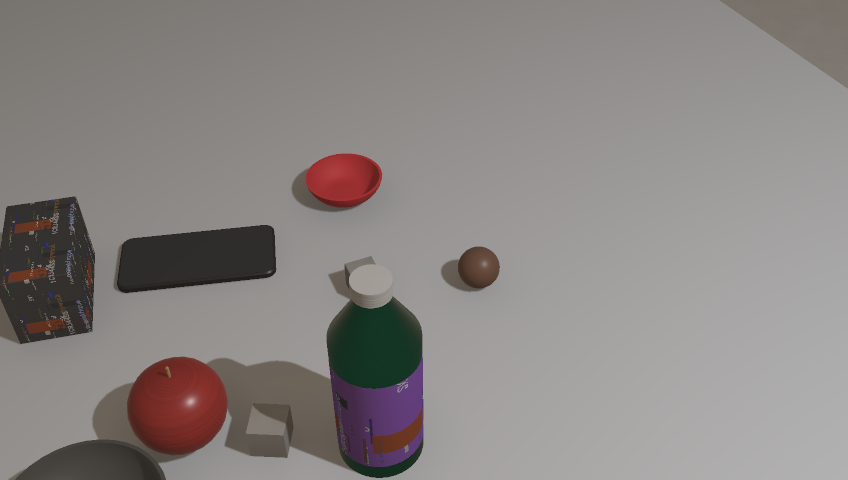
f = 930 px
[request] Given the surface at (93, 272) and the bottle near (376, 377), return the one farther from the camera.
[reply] surface at (93, 272)
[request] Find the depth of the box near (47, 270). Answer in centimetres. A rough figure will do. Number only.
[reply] 81
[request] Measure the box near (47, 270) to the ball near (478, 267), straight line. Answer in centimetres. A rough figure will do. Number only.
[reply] 38
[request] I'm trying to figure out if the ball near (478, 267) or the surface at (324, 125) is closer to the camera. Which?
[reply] ball near (478, 267)
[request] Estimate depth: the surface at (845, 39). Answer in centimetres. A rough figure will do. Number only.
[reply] 252
